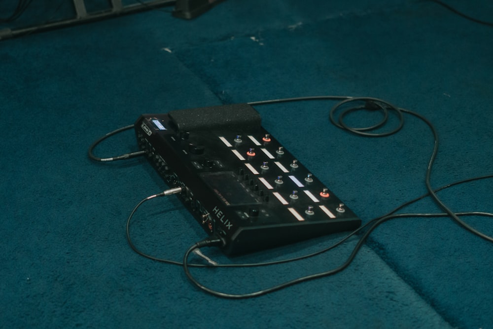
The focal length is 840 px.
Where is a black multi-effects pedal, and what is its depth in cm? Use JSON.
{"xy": [239, 177], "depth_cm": 188.3}
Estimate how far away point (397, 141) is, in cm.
223.5
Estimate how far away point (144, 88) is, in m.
2.446
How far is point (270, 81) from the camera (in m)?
2.501
